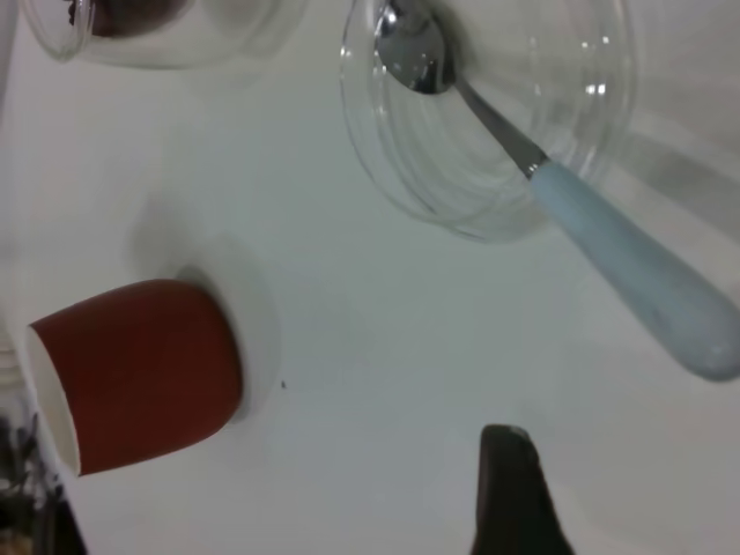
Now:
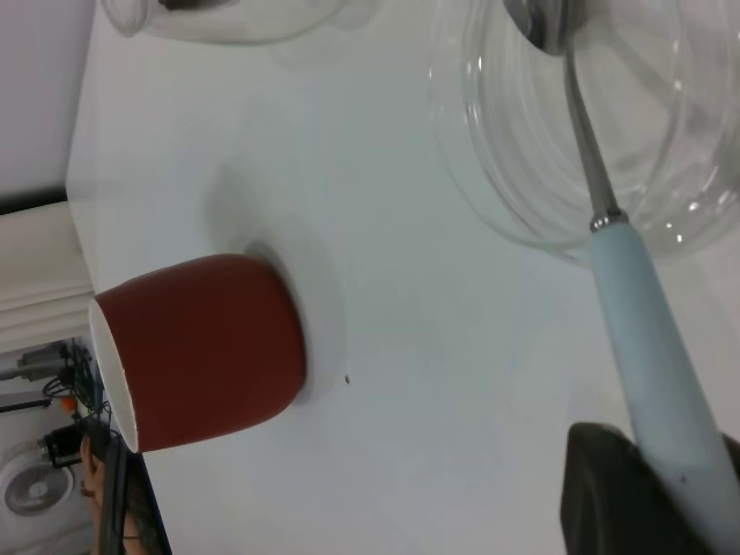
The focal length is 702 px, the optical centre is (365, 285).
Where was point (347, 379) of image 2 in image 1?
[283, 385]
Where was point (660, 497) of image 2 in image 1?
on the gripper
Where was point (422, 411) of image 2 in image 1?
[356, 401]
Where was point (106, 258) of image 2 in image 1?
[28, 309]
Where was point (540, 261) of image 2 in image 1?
[447, 243]
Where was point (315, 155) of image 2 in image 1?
[241, 175]
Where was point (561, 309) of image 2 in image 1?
[468, 282]
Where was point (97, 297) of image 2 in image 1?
[33, 325]
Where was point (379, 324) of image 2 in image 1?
[311, 326]
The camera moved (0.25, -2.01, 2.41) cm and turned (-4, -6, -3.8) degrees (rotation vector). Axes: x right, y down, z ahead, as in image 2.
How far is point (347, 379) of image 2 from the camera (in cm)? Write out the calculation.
Same point in image 1: (283, 385)
Lens distortion: small
With the camera's turn undone = (283, 385) rotated by (4, 6, 3.8) degrees = (352, 332)
Shift in y = 332 - 379 = -47 px
Pixels from centre = 332 - 285 = 47 px
Depth = (focal length · move down - pixels from centre · move ahead) / shift = (702 · (-2.01) - 47 · 2.41) / (-47) = (-1411.02 - 113.27) / (-47) = -1524.29 / (-47) = 32.4 cm
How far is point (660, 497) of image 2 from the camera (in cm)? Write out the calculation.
Same point in image 1: it moves with the camera, so can't triangulate
Estimated depth ≈ 9.7 cm
